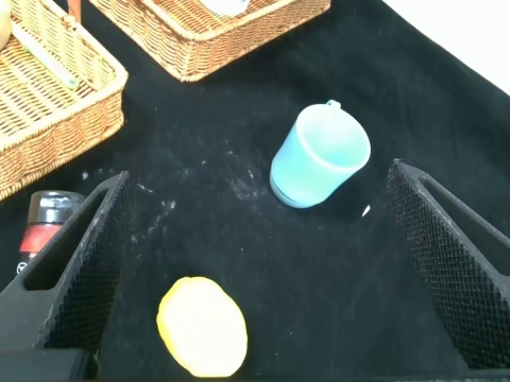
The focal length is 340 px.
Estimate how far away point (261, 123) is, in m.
0.45
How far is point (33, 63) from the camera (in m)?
0.38
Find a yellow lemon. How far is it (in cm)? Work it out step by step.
Location: (203, 326)
Endpoints: (174, 358), (233, 299)
Apparent size = √((233 − 174)² + (358 − 299)²) = 83 px
Actual size ≈ 5.9 cm
Distance = focal length × actual size ÷ apparent size = 340 × 5.9 ÷ 83 = 24.2 cm
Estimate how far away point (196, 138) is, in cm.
40.4
